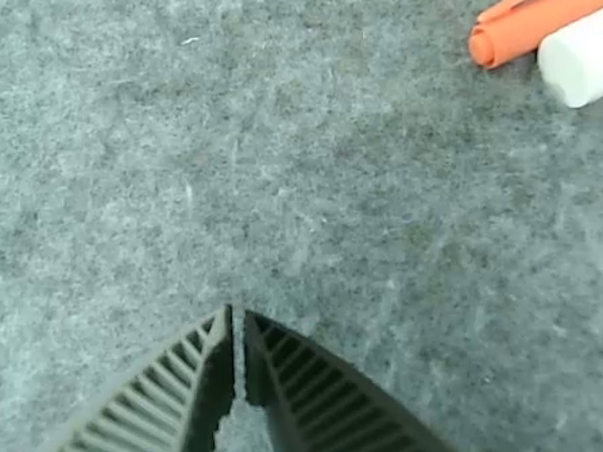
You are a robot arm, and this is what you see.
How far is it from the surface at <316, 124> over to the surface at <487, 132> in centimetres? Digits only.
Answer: 4.4
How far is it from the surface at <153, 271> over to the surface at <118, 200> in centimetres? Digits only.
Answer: 2.2
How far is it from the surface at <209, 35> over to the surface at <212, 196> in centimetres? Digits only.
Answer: 4.7
